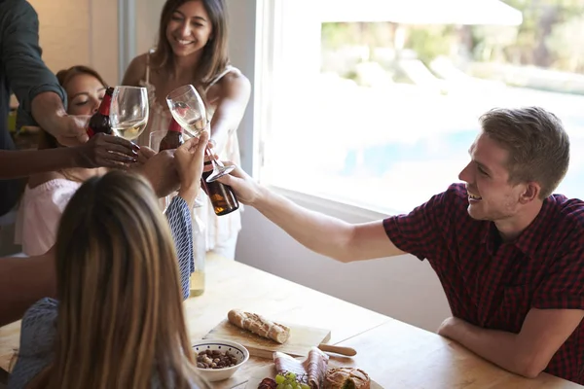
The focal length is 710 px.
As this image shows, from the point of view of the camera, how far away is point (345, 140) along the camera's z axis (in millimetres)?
3240

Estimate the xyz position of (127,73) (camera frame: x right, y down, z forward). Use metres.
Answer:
(-0.66, -0.49, 2.88)

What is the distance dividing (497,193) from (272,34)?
1752mm

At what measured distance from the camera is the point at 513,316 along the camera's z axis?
1.74 metres

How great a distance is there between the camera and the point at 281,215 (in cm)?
208

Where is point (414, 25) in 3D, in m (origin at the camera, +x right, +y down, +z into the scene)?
(0.49, -0.68, 2.87)

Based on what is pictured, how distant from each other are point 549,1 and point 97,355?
2097mm

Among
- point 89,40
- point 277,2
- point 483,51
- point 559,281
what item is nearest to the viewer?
point 559,281

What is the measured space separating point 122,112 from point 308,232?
0.73 m

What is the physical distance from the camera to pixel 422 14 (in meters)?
2.82

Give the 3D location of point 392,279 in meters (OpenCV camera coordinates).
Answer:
(0.41, 0.35, 2.91)

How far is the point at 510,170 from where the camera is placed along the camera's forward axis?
1.73 m

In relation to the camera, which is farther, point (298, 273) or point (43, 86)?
point (298, 273)

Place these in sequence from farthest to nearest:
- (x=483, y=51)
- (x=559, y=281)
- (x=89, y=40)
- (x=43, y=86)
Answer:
(x=89, y=40), (x=483, y=51), (x=43, y=86), (x=559, y=281)

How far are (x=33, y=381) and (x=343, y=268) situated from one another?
2106 millimetres

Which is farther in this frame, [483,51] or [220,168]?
[483,51]

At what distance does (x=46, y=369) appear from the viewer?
3.54 feet

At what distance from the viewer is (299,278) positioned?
331 cm

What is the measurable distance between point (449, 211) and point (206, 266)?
72 cm

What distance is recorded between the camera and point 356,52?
10.2 feet

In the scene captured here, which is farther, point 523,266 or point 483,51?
point 483,51

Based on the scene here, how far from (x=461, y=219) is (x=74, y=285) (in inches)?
46.6

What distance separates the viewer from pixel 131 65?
9.46ft
